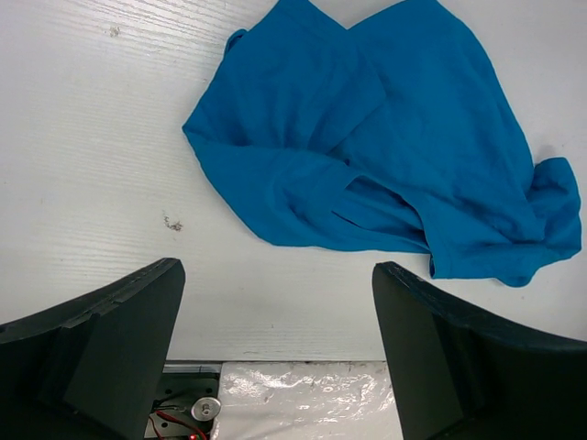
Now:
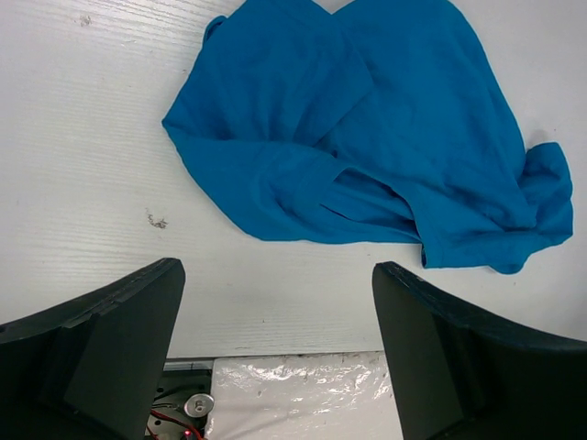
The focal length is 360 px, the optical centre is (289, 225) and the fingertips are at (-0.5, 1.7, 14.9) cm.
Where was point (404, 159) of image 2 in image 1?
[414, 169]
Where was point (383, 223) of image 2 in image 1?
[393, 231]
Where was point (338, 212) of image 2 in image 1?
[349, 219]
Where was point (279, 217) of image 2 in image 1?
[292, 223]
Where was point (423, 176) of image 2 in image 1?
[432, 186]
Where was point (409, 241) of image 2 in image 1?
[418, 251]
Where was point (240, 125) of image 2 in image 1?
[257, 132]
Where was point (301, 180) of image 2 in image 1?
[314, 187]
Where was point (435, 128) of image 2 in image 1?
[444, 140]
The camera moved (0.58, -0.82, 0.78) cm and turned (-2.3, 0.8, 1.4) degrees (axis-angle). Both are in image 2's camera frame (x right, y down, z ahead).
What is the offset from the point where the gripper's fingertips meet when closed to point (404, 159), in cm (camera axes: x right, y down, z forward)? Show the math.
Match in image 1: (414, 169)
Lens distortion: small
Without the rotation = (414, 169) rotated by (2.3, -0.8, -1.4) degrees = (408, 151)
Disparity in y = 151 − 159 = -8 px, too small to triangulate
Depth by eye ≈ 32.8 cm
Right of the camera = (x − centre x) × depth / focal length = (404 − 289) × 32.8 / 360 = 10.5 cm
Down from the camera = (y − centre y) × depth / focal length = (159 − 225) × 32.8 / 360 = -6.0 cm
From the fingertips = (right, down, depth) − fingertips = (10.5, -6.0, 32.8) − (-0.5, 1.7, 14.9) = (11.0, -7.7, 17.9) cm
Would the fingertips close on that exact spot? no
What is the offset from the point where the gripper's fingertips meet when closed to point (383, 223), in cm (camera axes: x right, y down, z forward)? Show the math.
Match in image 1: (393, 231)
Lens distortion: small
Without the rotation = (393, 231) rotated by (2.3, -0.8, -1.4) degrees = (388, 214)
Disparity in y = 214 − 223 = -9 px, too small to triangulate
Depth by eye ≈ 34.6 cm
Right of the camera = (x − centre x) × depth / focal length = (383 − 289) × 34.6 / 360 = 9.0 cm
Down from the camera = (y − centre y) × depth / focal length = (223 − 225) × 34.6 / 360 = -0.2 cm
From the fingertips = (right, down, depth) − fingertips = (9.0, -0.2, 34.6) − (-0.5, 1.7, 14.9) = (9.5, -1.9, 19.7) cm
Would the fingertips close on that exact spot? no
